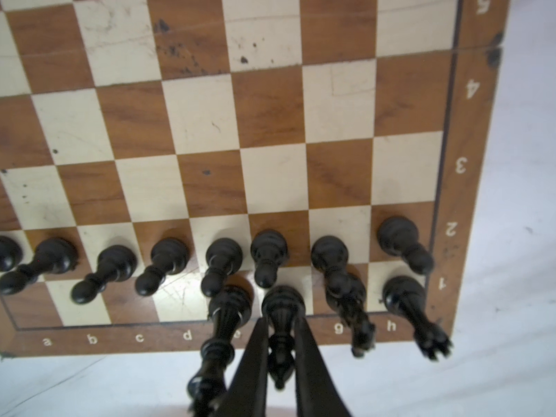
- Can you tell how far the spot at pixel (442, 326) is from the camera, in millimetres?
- 115 millimetres
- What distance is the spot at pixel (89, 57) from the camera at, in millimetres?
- 82 millimetres
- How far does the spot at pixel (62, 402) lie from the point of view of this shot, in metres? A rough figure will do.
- 0.17 metres
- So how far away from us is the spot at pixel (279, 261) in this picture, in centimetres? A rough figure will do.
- 10 centimetres
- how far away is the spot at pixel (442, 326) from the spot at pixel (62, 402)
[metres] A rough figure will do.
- 0.24 metres
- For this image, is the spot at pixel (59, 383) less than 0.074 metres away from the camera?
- no
